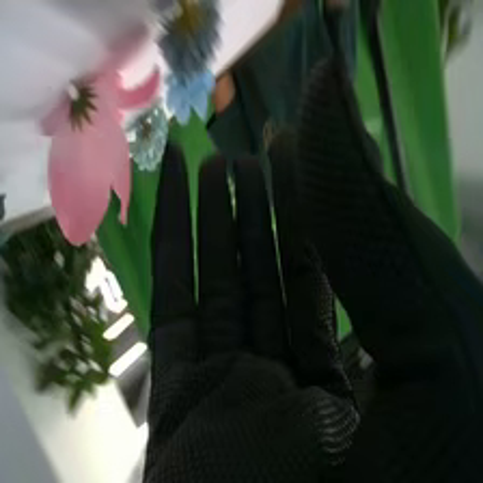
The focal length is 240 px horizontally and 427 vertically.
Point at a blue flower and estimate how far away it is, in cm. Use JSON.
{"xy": [184, 93], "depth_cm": 22.5}
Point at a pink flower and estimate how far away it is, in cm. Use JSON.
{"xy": [89, 152], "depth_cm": 13.5}
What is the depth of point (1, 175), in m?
0.15
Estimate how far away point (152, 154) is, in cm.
25.4
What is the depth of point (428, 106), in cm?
135.1
